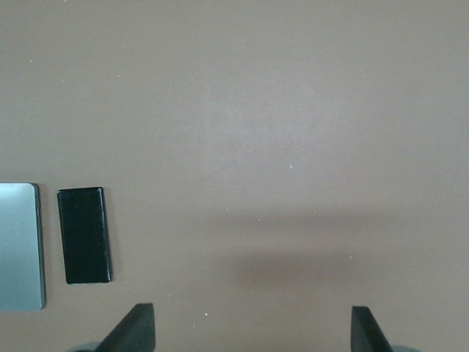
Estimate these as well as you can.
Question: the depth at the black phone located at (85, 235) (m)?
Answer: 0.540 metres

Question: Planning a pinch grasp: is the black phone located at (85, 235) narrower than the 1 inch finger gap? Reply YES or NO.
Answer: NO

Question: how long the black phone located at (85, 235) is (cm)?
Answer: 15.6 centimetres

